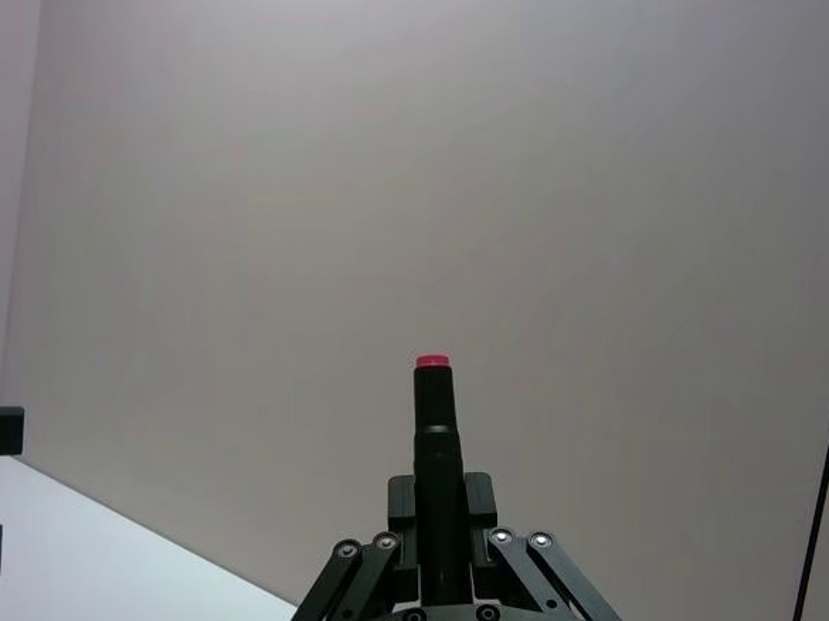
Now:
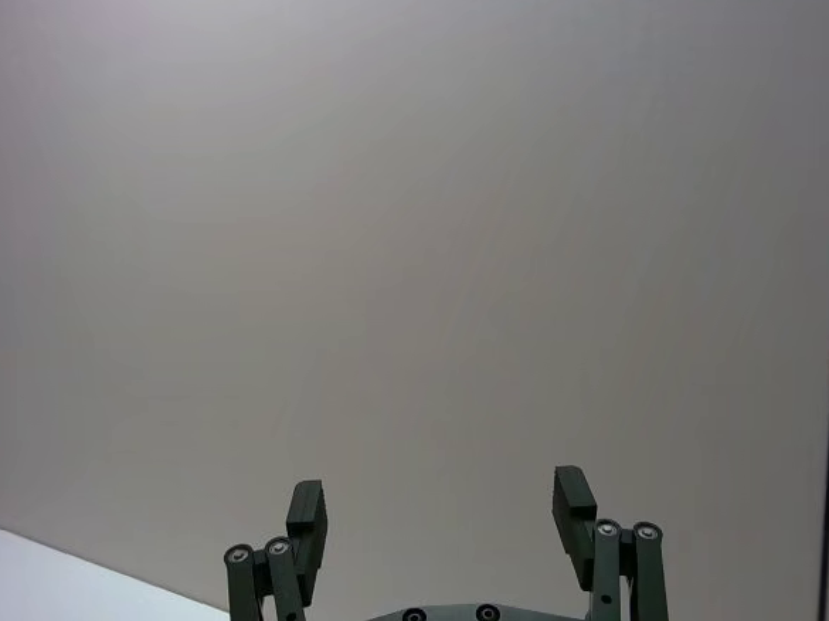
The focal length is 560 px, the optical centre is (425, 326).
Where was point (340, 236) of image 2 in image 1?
[388, 227]
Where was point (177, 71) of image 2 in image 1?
[258, 52]
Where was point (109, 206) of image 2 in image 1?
[172, 168]
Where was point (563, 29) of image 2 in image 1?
[627, 66]
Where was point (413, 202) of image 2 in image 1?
[462, 205]
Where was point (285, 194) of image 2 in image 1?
[342, 181]
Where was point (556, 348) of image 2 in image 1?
[576, 360]
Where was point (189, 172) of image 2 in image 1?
[253, 147]
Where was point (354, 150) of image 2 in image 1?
[414, 150]
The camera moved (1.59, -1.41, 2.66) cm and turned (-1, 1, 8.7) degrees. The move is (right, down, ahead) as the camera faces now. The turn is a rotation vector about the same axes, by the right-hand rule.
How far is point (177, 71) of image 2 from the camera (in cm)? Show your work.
Match in image 1: (258, 52)
Lens distortion: small
Corrected for the turn = (258, 52) rotated by (1, -1, -8.7) degrees = (205, 68)
Parallax in x = 205 - 177 = 28 px
Pixels from centre = 205 - 425 = -220 px
Depth = (focal length · move right - pixels from centre · move ahead) / parallax = (560 · 1.59 - (-220) · 2.66) / 28 = (890.4 - (-585.2)) / 28 = 1475.6 / 28 = 52.7 cm
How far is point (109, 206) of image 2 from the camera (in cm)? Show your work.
Match in image 1: (172, 168)
Lens distortion: small
Corrected for the turn = (172, 168) rotated by (1, -1, -8.7) degrees = (137, 198)
Parallax in x = 137 - 109 = 28 px
Pixels from centre = 137 - 425 = -288 px
Depth = (focal length · move right - pixels from centre · move ahead) / parallax = (560 · 1.59 - (-288) · 2.66) / 28 = (890.4 - (-766.08)) / 28 = 1656.48 / 28 = 59.2 cm
